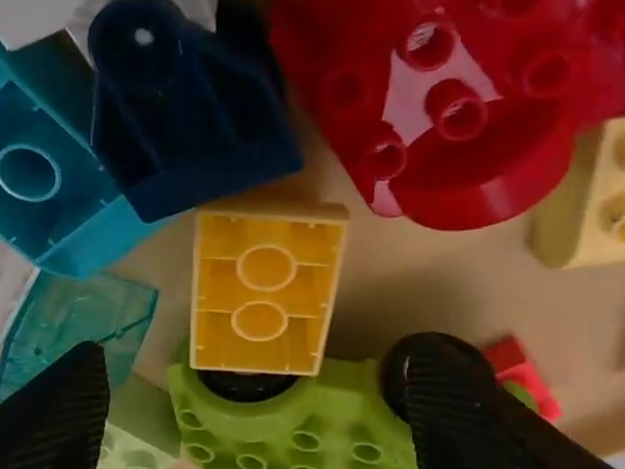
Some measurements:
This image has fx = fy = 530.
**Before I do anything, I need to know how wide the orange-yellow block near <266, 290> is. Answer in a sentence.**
I'd estimate 3.3 centimetres.

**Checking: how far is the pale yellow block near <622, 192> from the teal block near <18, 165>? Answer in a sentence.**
The distance is about 12.4 centimetres.

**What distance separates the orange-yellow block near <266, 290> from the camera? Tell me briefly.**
About 12.1 centimetres from the camera.

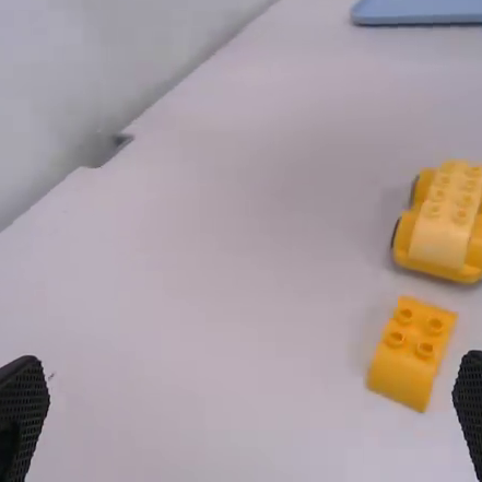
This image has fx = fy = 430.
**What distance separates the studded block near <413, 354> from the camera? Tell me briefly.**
About 22.4 centimetres from the camera.

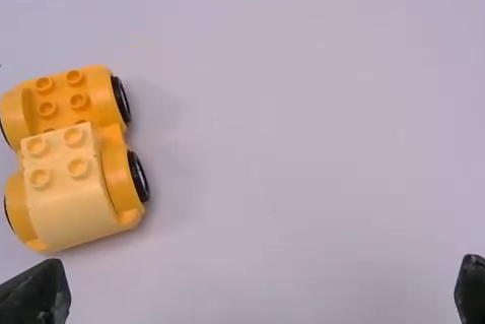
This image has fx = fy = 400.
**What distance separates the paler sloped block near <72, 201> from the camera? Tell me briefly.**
About 17.1 centimetres from the camera.

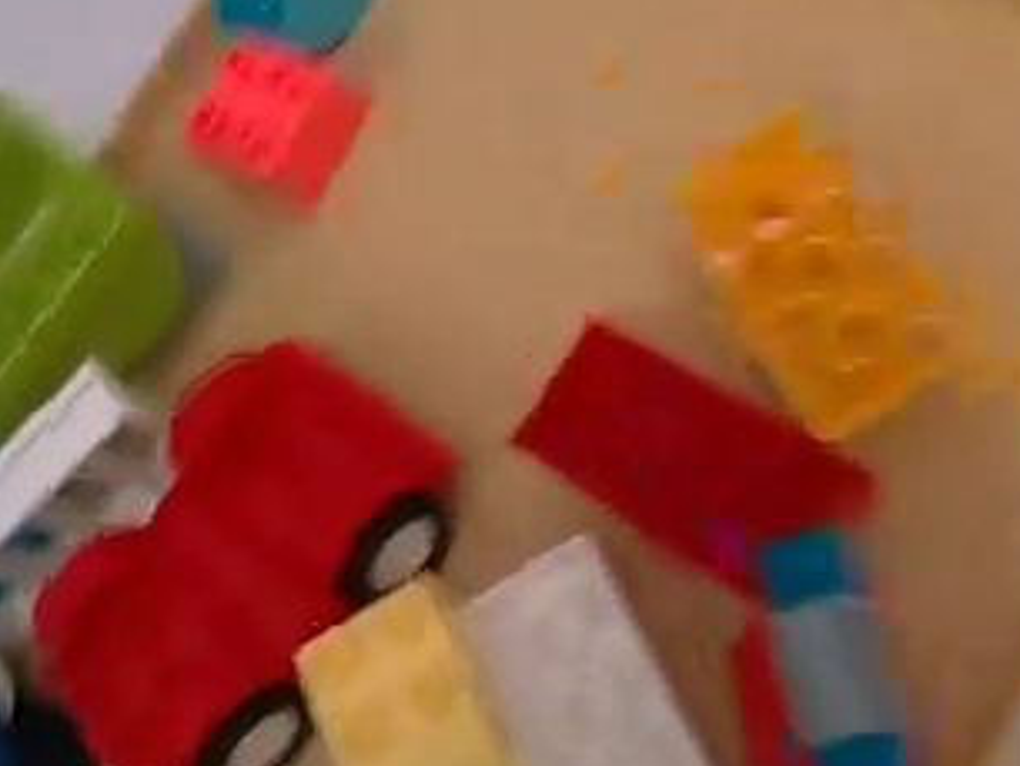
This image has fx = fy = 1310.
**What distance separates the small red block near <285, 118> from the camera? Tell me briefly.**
About 31.5 centimetres from the camera.

